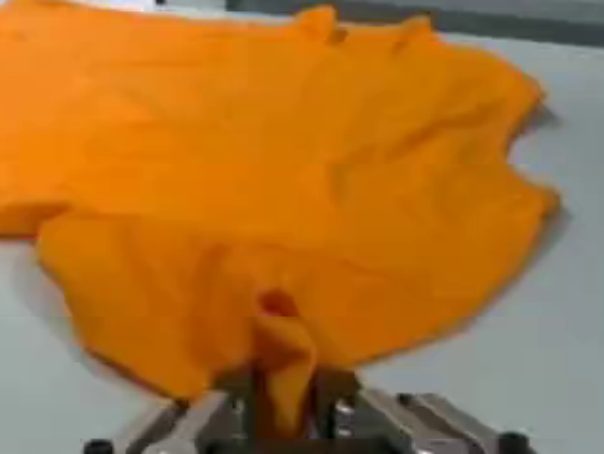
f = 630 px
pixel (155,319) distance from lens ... 24.0 centimeters
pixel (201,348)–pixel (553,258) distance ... 16.6 centimeters
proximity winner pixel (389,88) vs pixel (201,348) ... pixel (201,348)
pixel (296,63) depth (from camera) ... 47.7 centimeters
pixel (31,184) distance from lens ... 31.6 centimeters
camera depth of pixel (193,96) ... 42.1 centimeters
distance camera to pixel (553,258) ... 29.3 centimeters
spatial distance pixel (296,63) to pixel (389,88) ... 7.7 centimeters
